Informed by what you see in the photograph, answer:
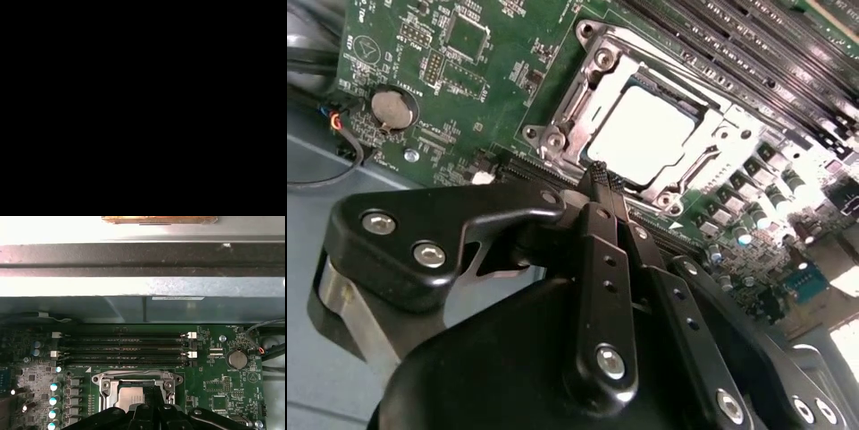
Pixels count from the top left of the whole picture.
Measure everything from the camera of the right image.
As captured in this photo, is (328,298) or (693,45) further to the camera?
(693,45)

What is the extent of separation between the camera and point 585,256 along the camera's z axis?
0.09 meters

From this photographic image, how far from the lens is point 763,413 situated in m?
0.08

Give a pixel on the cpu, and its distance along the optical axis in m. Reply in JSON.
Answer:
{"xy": [644, 134], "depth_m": 0.173}

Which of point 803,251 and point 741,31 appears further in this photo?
point 803,251

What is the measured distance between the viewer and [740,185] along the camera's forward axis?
19.2 centimetres

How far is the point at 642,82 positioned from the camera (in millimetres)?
162

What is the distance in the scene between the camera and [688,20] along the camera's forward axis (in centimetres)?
14.7

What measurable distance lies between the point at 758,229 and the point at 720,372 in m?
0.17

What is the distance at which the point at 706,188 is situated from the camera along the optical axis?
0.20 metres

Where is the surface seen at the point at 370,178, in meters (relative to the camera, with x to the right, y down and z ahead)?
(-0.111, -0.019, 0.195)

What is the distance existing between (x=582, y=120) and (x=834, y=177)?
0.465ft

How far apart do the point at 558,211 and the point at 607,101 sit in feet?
0.25

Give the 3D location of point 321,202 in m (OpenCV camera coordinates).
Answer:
(-0.121, -0.005, 0.169)

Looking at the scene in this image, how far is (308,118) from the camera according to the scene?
7.66 inches

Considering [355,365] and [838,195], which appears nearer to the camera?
[355,365]

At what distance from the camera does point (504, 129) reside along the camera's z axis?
184mm

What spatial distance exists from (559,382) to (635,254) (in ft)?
0.18
